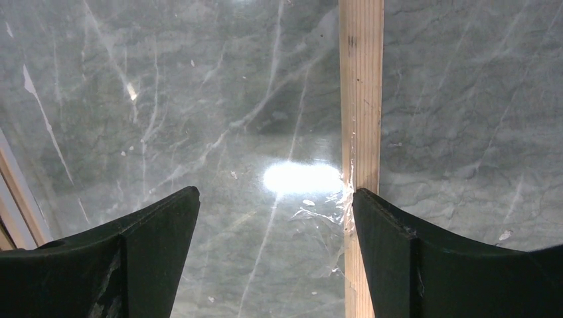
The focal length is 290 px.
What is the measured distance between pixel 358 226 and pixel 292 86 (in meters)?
0.084

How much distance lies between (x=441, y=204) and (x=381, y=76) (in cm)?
8.0

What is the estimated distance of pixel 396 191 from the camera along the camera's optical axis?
16.8 centimetres

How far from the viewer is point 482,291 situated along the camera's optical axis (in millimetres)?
53

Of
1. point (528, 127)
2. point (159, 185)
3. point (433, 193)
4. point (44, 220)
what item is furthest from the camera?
point (44, 220)

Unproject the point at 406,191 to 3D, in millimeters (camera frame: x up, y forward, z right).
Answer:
(-19, 166, 69)

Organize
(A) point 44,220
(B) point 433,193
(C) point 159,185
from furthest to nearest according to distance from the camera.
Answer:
(A) point 44,220 → (C) point 159,185 → (B) point 433,193

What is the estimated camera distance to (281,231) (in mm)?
203

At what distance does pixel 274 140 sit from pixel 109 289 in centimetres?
11.9

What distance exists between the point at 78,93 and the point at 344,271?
0.233 meters

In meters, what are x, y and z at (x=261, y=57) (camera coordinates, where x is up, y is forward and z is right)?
(0.056, 0.161, -0.014)

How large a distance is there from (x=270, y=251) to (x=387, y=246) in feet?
0.426

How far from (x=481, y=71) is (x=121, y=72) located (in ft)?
0.693

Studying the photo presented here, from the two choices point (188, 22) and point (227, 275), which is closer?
point (188, 22)

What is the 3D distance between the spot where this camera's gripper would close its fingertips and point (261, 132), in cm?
4.6

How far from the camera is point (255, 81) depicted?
0.168 m

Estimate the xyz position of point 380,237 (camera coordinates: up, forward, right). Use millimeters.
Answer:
(-29, 105, 34)

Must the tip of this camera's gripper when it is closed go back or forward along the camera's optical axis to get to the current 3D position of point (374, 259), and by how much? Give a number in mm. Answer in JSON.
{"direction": "back", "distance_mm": 37}

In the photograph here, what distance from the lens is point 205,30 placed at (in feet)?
0.541

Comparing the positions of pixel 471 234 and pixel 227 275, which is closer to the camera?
pixel 471 234

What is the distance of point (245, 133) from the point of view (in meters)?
0.182

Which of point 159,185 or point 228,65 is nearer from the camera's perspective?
point 228,65

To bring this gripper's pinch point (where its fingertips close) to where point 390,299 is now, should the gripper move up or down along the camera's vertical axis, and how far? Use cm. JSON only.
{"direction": "down", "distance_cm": 2.9}

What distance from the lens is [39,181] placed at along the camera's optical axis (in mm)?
264

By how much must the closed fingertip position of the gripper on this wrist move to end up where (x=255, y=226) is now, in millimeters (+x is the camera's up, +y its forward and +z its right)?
(-31, 59, -17)

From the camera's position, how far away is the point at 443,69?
0.453 feet

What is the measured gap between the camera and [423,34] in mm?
135
